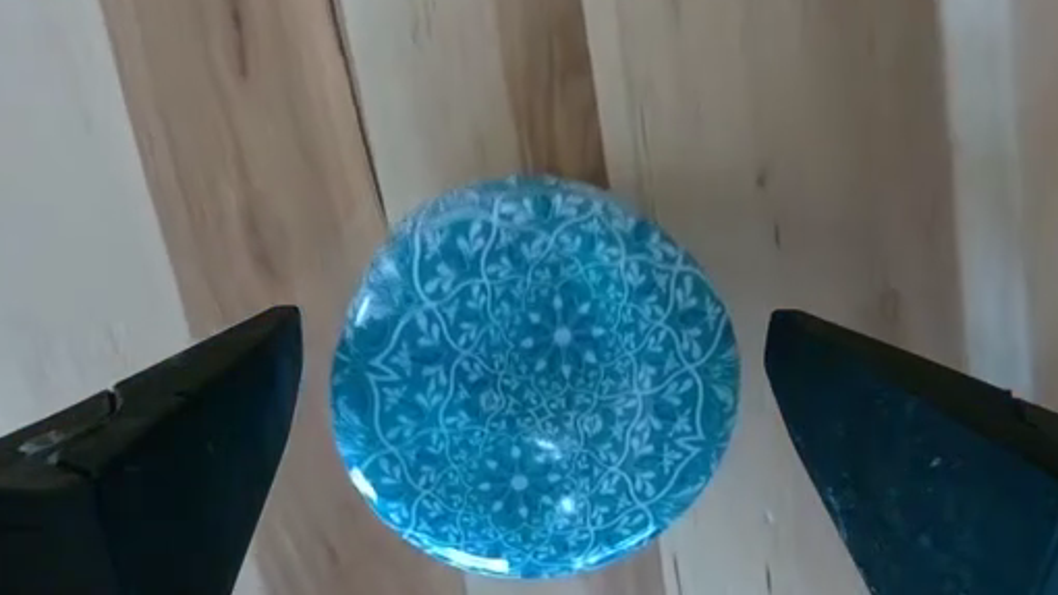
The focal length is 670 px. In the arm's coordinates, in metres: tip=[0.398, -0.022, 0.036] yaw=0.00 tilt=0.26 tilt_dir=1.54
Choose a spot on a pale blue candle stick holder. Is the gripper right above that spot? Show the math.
Pale blue candle stick holder: at (534, 378)
Spot straight below the gripper: (540, 353)
Offset right in the image ≈ -0.002 m
Offset up in the image ≈ 0.000 m
Image right, in the arm's axes = (cos(yaw), sin(yaw)) = (cos(0.00), sin(0.00)) = (1.000, 0.000)
Image up, in the arm's axes = (-sin(yaw), cos(yaw)) = (0.000, 1.000)
Move = offset right × image right + offset up × image up = -0.002 × (1.000, 0.000) + 0.000 × (0.000, 1.000) = (-0.002, 0.000) m
Target = tip + move = (0.398, -0.022) + (-0.002, 0.000) = (0.396, -0.022) m
Length of the move = √((-0.002)² + 0.000²) = 0.002 m
Lined up (within 0.02 m)? 0.002 < 0.02, so yes
